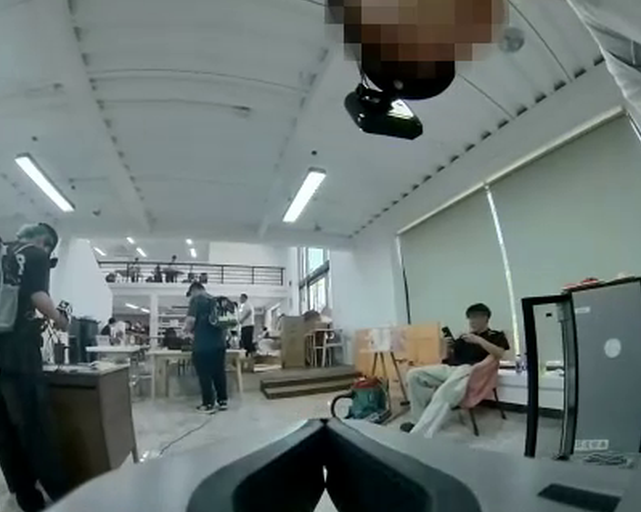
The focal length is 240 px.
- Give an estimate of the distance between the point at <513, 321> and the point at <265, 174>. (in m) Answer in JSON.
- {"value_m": 3.42}
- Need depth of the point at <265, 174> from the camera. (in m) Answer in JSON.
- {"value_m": 2.98}
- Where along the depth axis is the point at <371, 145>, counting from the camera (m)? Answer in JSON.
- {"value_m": 2.58}
